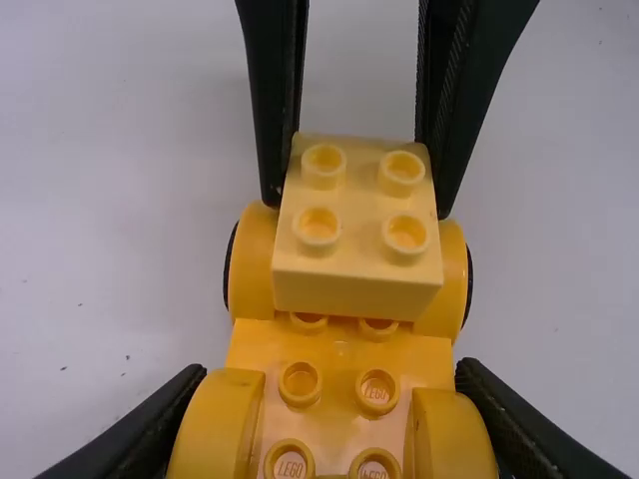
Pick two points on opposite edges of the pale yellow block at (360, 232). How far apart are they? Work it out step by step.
Real size ≈ 4.1 cm
Opposite edges: (354, 317), (368, 139)
Size in pixels = √((368 - 354)² + (317 - 139)²) = 179 px
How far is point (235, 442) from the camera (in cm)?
6.6
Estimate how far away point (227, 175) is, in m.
0.147
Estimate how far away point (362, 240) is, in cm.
7.6
